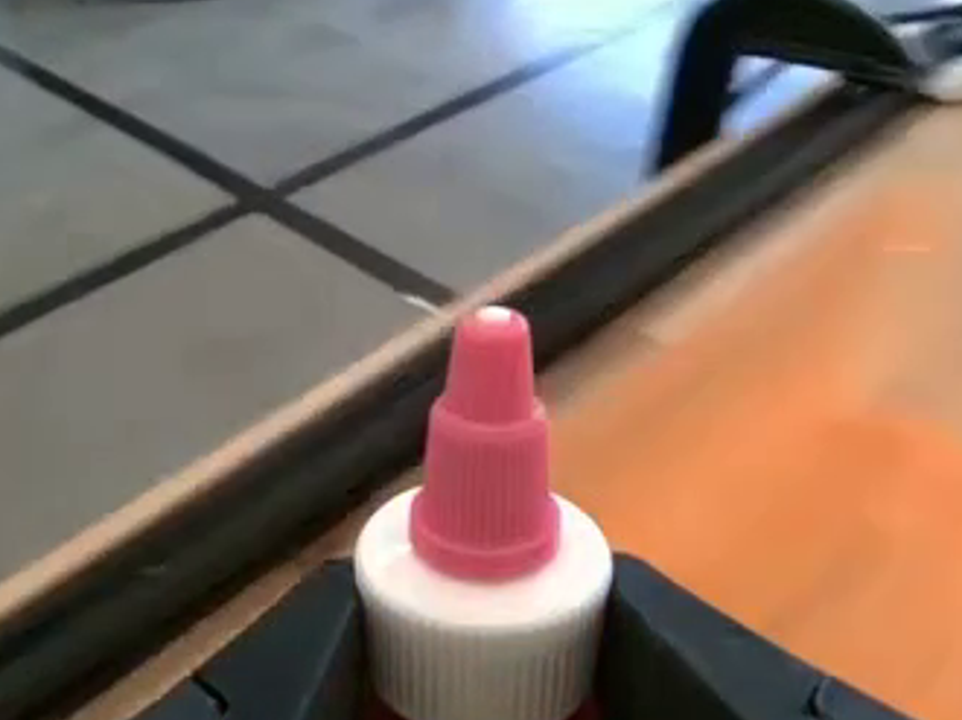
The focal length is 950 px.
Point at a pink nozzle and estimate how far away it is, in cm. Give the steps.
Pixel: (488, 523)
Endpoints: (485, 310), (485, 578)
Apparent size = 578 - 310 = 268 px
Real size: about 2.6 cm
Distance from the camera = focal length * real size / apparent size = 950 * 2.6 / 268 = 9.2 cm
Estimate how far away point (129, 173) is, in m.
2.097
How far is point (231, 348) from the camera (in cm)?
163.8
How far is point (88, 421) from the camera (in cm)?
150.6
